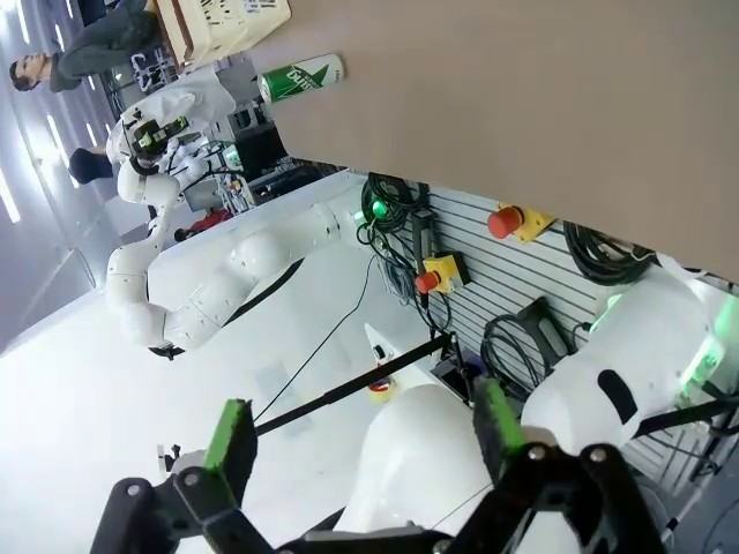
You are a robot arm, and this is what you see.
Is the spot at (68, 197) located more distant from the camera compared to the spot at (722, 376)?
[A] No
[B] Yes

[B] Yes

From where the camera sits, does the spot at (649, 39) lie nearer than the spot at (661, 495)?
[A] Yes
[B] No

[A] Yes

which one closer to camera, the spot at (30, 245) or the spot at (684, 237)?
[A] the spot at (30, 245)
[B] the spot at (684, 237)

[B] the spot at (684, 237)

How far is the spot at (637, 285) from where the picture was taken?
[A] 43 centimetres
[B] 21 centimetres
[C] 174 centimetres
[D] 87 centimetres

[A] 43 centimetres

